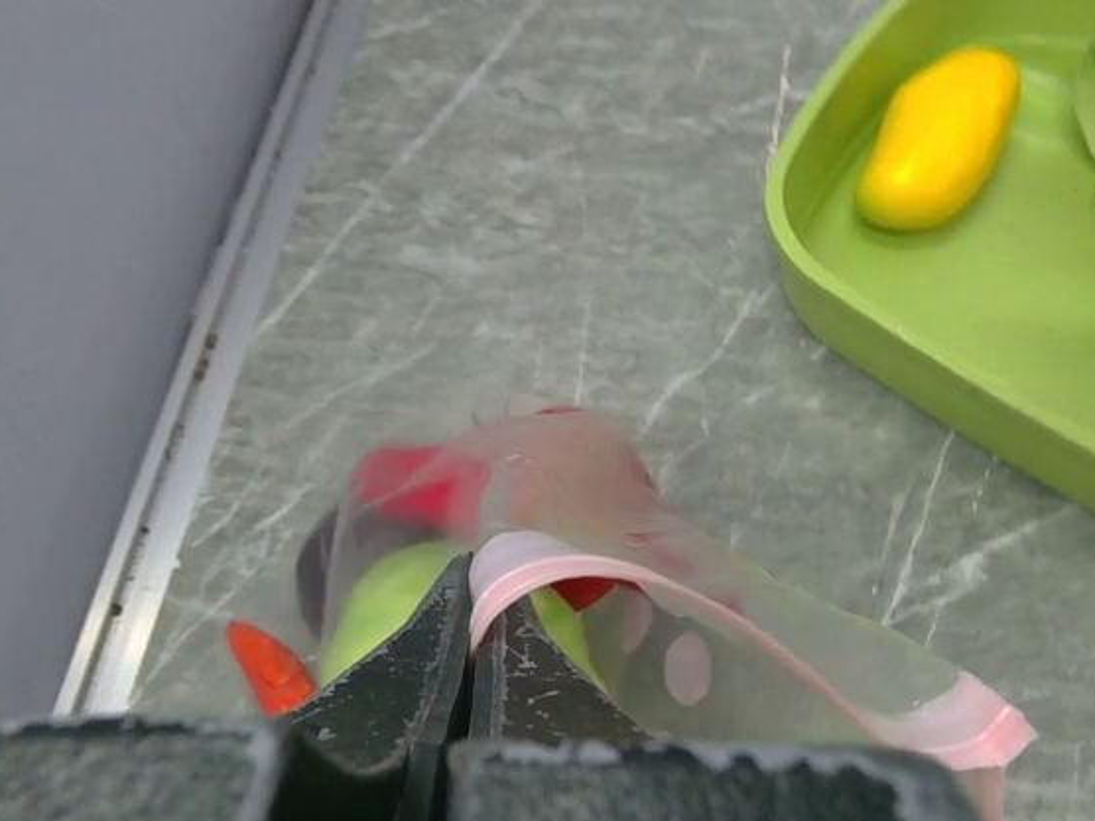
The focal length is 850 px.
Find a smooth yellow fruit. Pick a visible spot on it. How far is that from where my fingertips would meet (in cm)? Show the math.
Where the fingertips would meet: at (488, 578), depth ≈ 14.9 cm
Smooth yellow fruit: at (940, 142), depth ≈ 43.7 cm
Forward = object depth - fingertip depth = 43.7 - 14.9 = 28.8 cm
Right of the fingertips ≈ 22.2 cm
Down from the fingertips ≈ -19.1 cm
Total distance = √(forward² + right² + down²) = √(28.8² + 22.2² + (-19.1)²) = 41.1 cm
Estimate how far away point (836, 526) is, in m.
0.42
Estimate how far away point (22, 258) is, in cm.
39.7
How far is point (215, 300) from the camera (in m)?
0.52
